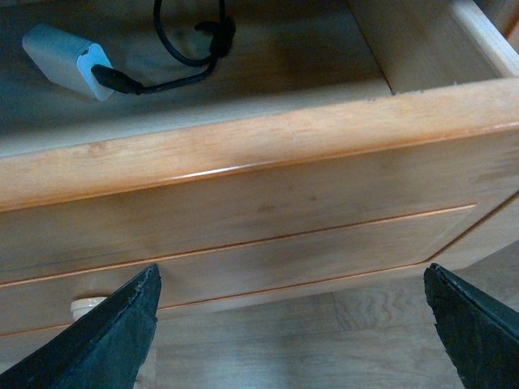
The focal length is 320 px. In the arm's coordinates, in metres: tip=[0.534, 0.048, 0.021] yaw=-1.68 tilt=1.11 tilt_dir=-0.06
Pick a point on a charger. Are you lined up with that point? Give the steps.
Charger: pixel (66, 50)
Going straight down, the gripper lands at: (291, 373)
Offset right in the image ≈ -0.135 m
Offset up in the image ≈ 0.154 m
Image right, in the arm's axes = (cos(yaw), sin(yaw)) = (cos(-1.68), sin(-1.68)) = (-0.109, -0.994)
Image up, in the arm's axes = (-sin(yaw), cos(yaw)) = (0.994, -0.109)
Move = offset right * image right + offset up * image up = -0.135 * (-0.109, -0.994) + 0.154 * (0.994, -0.109) = (0.168, 0.117) m
Target = tip + move = (0.534, 0.048) + (0.168, 0.117) = (0.702, 0.165) m
Length of the move = sqrt(0.168^2 + 0.117^2) = 0.205 m
Lined up (within 0.02 m)? 0.205 >= 0.02, so no
